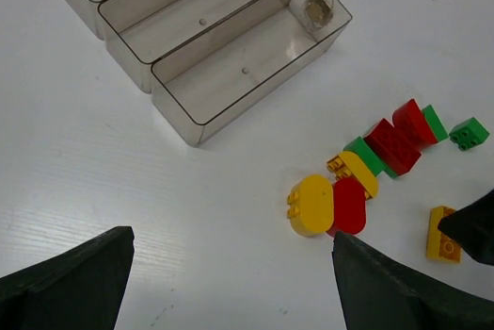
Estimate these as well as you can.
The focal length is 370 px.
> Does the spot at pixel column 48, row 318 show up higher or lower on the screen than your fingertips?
Lower.
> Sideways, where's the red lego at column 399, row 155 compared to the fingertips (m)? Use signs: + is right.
0.184
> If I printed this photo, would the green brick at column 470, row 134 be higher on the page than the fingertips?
Yep.
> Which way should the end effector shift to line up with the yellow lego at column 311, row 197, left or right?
right
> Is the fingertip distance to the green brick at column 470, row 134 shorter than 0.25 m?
Nope.
